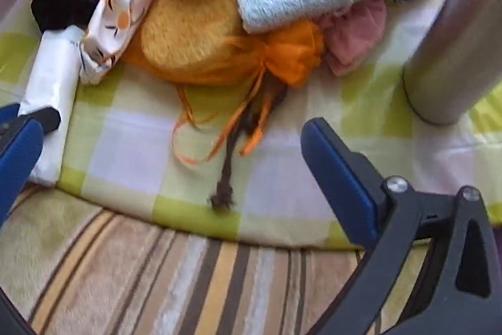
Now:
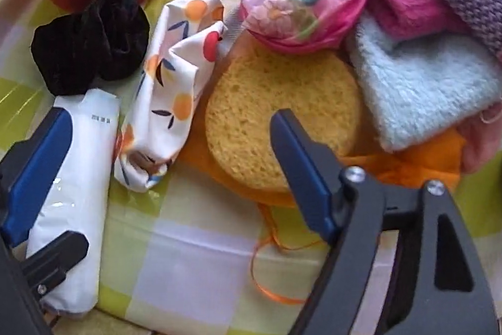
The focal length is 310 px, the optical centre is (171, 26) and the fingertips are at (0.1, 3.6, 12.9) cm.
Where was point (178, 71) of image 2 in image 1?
out of view
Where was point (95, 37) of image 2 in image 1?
out of view
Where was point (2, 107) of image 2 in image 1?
[6, 52]
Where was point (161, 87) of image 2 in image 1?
[111, 10]
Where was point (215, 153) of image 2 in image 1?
[145, 52]
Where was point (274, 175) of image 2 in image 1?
[181, 59]
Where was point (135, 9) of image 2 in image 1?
out of view
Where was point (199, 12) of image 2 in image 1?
out of view
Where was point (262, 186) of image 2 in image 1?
[172, 67]
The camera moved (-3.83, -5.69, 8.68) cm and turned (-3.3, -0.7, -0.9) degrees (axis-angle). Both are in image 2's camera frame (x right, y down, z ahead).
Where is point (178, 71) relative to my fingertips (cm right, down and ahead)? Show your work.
Same point in image 1: out of view, so can't triangulate
Estimated depth ≈ 14.4 cm
Right of the camera = (x - centre x) * depth / focal length = (178 - 171) * 14.4 / 310 = 0.3 cm
Down from the camera = (y - centre y) * depth / focal length = (71 - 26) * 14.4 / 310 = 2.1 cm
Offset = (right, down, depth) - fingertips = (0.3, 2.1, 14.4) - (0.1, 3.6, 12.9) = (0.2, -1.5, 1.5) cm
Between the fingers? no
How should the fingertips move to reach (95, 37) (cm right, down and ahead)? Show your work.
Same point in image 1: out of view, so can't triangulate
Estimated depth ≈ 17.8 cm
Right of the camera = (x - centre x) * depth / focal length = (95 - 171) * 17.8 / 310 = -4.4 cm
Down from the camera = (y - centre y) * depth / focal length = (37 - 26) * 17.8 / 310 = 0.6 cm
Offset = (right, down, depth) - fingertips = (-4.4, 0.6, 17.8) - (0.1, 3.6, 12.9) = (-4.5, -3.0, 4.9) cm
Between the fingers? no
